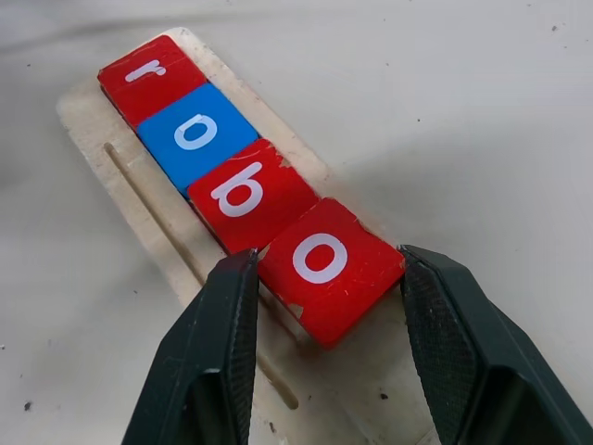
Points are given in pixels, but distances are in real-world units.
Point column 128, row 27 lies at a distance from point column 105, row 81 of about 0.043 metres.
Point column 253, row 320 lies at a distance from point column 422, row 147 of about 0.084 metres.
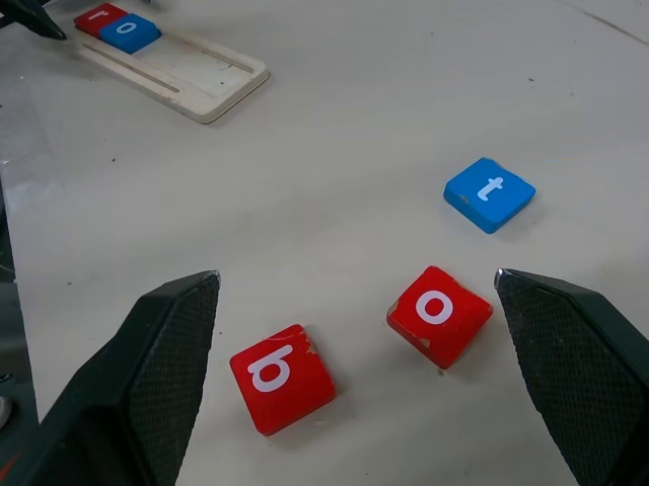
Point column 425, row 406 lies at a distance from point column 39, row 57 of about 0.354 metres.
Point column 488, row 188 lies at a distance from point column 45, row 73 of about 0.308 metres.
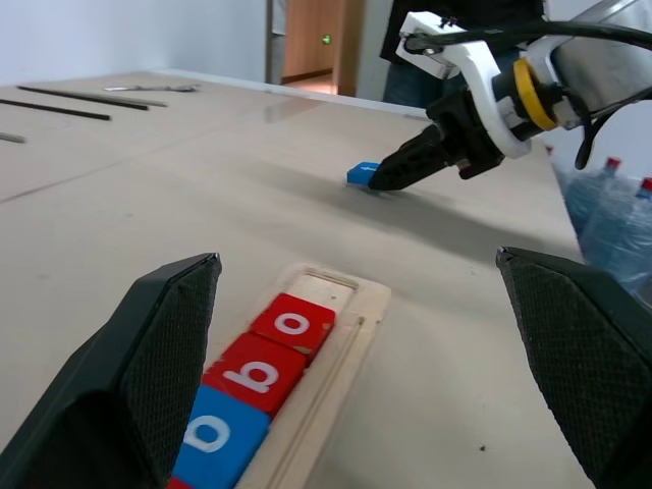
Point column 174, row 442 lies at a distance from point column 559, row 238 of about 0.322 metres.
Point column 146, row 315 lies at a distance from point column 584, row 95 of about 0.269 metres.
